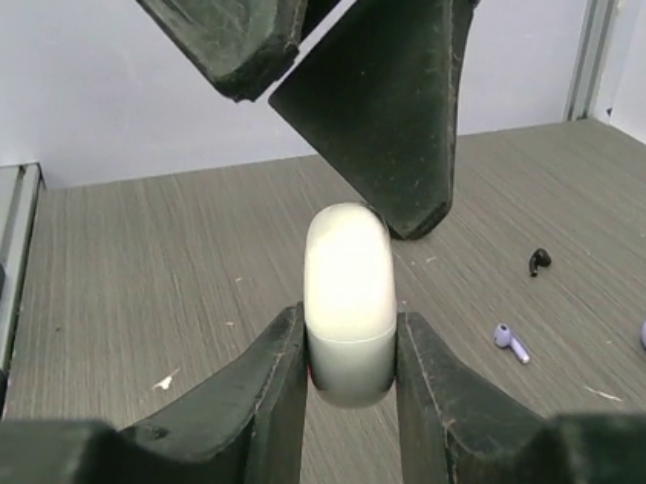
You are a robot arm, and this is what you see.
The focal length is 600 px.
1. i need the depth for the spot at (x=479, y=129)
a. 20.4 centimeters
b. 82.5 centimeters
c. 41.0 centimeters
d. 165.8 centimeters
b
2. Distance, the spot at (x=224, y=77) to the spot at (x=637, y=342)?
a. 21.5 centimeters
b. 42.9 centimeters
b
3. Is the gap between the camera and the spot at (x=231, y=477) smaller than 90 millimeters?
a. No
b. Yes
b
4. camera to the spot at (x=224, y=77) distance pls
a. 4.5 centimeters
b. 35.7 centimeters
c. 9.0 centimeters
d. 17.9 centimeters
c
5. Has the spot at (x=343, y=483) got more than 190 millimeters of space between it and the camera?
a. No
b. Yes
b
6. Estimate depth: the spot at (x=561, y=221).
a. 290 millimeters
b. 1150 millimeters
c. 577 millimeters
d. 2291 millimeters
c
